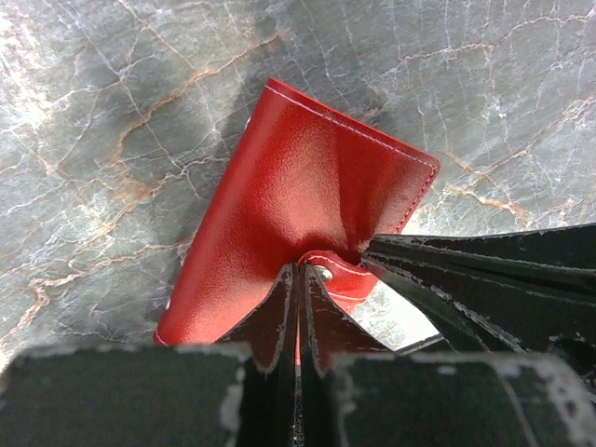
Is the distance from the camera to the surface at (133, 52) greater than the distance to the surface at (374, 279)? no
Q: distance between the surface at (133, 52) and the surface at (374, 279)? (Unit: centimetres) roughly 11.6 cm
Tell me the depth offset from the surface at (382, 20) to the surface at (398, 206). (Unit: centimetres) roughly 2.2 cm
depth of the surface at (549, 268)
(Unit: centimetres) roughly 9.2 cm
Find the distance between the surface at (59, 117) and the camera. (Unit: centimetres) roughly 11.3 cm
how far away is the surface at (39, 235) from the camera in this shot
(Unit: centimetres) roughly 12.8 cm
